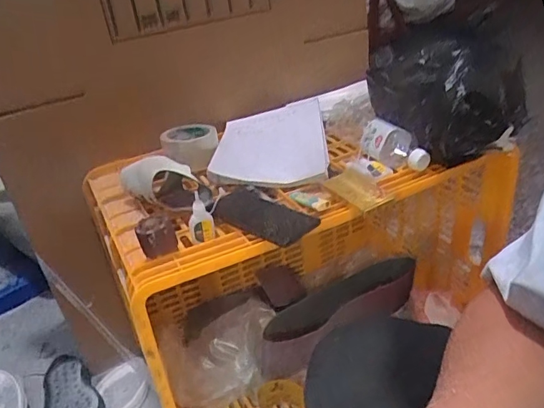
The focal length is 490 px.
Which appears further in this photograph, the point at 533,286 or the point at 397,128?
the point at 397,128

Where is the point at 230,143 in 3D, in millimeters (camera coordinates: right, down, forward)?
(-76, -110, 894)

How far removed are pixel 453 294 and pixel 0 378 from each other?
3.232ft

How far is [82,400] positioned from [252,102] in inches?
33.15

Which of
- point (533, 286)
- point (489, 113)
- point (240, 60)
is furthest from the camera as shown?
point (240, 60)

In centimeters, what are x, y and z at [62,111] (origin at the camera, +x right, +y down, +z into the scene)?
(-39.1, -17.1, 91.6)

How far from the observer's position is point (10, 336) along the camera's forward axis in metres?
1.259

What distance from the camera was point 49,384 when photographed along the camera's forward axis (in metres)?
1.053

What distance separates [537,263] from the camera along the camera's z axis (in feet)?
1.007

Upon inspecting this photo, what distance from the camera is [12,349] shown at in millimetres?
1209

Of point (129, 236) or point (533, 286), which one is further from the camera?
point (129, 236)

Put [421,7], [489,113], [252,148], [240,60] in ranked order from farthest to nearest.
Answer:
[421,7]
[240,60]
[252,148]
[489,113]

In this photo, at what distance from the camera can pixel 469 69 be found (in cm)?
67.4

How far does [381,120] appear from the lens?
77.9cm

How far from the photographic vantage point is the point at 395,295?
3.407 ft

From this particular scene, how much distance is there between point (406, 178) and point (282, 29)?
0.579 metres

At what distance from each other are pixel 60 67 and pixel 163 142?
0.651ft

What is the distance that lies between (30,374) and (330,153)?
2.807 feet

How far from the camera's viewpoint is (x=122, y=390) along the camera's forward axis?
100.6cm

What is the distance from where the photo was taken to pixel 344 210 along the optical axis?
68.7 centimetres

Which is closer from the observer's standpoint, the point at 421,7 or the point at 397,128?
the point at 397,128

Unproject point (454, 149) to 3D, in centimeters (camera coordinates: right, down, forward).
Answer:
(25.2, -7.5, 67.3)

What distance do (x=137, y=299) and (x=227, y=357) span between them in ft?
1.254
